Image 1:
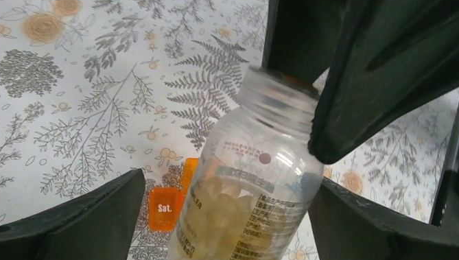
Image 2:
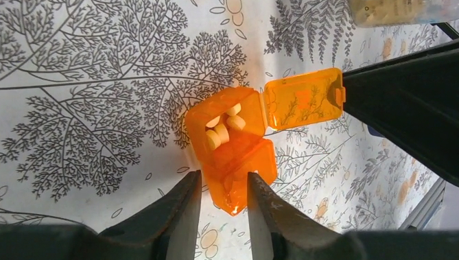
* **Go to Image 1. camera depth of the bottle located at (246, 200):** 10cm
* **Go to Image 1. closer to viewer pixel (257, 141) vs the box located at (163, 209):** pixel (257, 141)
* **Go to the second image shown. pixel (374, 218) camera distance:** 37cm
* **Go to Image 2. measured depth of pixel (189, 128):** 14cm
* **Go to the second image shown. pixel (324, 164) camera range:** 25cm
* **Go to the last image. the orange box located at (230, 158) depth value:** 14cm
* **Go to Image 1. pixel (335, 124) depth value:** 9cm
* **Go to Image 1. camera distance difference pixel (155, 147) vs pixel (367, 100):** 23cm
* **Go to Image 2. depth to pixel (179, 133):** 15cm
